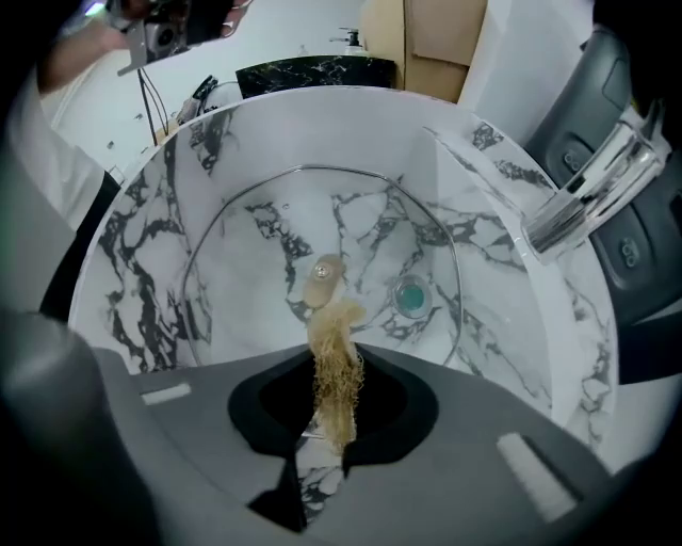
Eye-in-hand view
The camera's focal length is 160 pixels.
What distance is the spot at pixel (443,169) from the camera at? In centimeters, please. 15.6 cm
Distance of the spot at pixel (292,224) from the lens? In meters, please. 0.246 m
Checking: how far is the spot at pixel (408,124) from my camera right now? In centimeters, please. 16.6 cm
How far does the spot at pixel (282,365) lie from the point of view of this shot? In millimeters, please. 73 mm
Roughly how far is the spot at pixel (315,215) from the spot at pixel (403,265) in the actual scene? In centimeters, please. 15.7 cm
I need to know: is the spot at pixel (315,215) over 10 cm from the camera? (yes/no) yes
